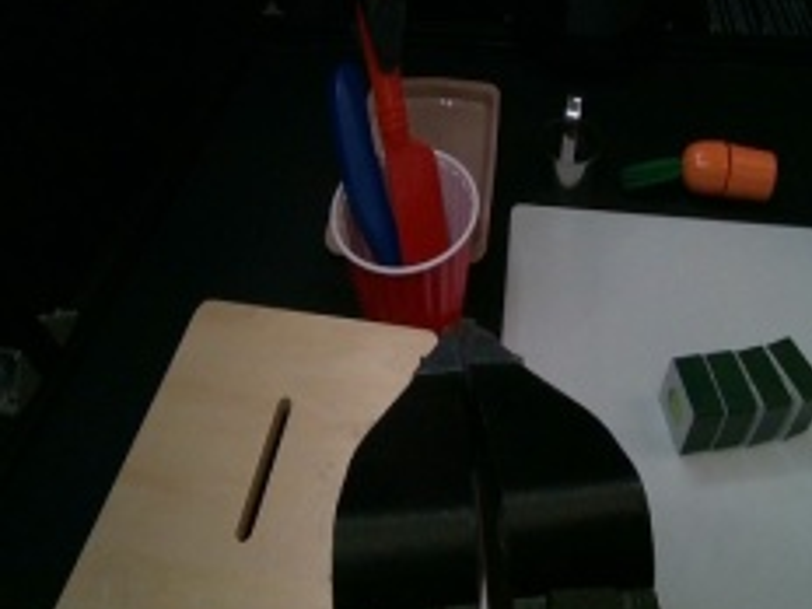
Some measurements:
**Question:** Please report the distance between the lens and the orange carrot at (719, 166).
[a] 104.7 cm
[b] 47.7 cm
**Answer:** [b] 47.7 cm

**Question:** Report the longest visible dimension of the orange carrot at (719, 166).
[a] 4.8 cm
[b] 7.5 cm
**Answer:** [b] 7.5 cm

